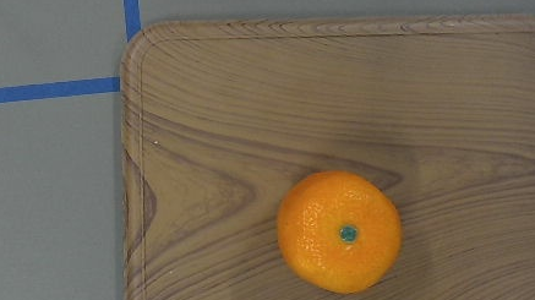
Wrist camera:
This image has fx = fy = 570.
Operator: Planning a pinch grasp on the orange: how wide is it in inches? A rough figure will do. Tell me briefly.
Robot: That'd be about 3 inches.
